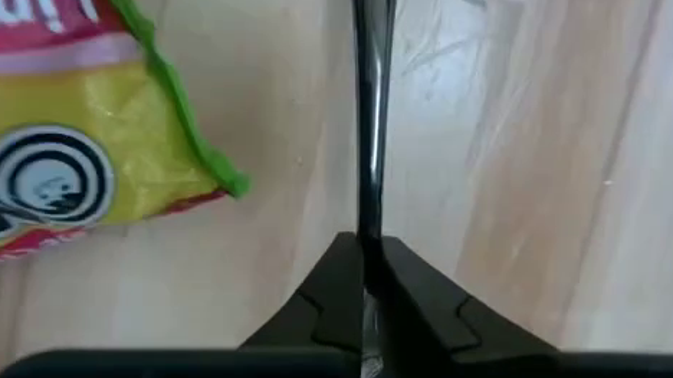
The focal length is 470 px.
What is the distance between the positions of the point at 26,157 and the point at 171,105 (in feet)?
0.093

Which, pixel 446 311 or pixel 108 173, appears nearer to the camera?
pixel 446 311

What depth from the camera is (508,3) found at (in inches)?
4.64

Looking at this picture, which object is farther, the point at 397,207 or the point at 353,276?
the point at 397,207

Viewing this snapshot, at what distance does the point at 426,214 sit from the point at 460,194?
0.011 metres

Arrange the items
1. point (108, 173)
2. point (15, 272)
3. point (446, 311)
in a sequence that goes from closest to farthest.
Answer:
point (446, 311) < point (108, 173) < point (15, 272)

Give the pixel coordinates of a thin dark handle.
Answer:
(370,88)

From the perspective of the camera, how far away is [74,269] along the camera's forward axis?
0.120 metres

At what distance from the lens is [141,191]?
9.8 centimetres

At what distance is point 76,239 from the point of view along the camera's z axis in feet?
0.389

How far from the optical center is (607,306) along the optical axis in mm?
136

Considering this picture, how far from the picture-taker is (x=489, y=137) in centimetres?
12.4

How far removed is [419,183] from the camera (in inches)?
4.89

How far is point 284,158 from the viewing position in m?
0.120

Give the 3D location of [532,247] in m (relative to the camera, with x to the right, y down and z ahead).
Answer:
(0.054, 0.016, 0.131)

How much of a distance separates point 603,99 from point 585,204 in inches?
1.13

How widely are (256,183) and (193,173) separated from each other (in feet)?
0.074

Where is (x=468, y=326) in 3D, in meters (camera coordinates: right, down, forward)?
(0.018, 0.019, 0.065)
